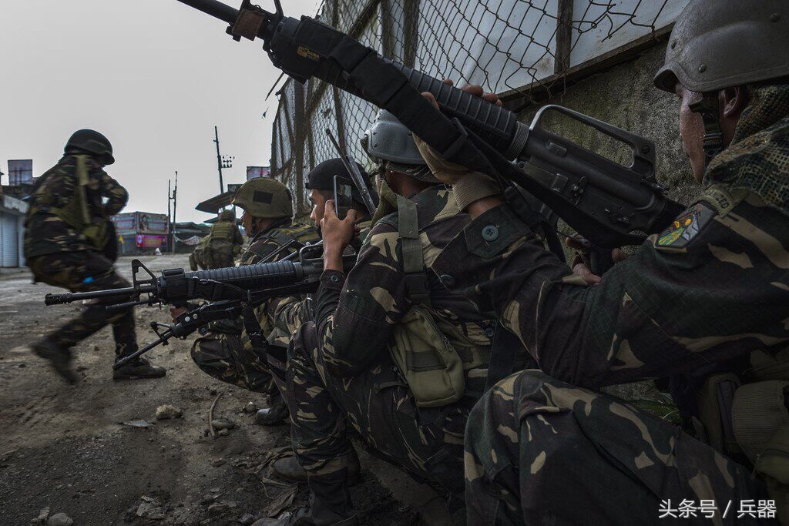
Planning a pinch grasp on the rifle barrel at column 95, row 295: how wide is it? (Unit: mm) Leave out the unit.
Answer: 18
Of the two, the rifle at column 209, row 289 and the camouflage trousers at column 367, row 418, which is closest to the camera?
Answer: camouflage trousers
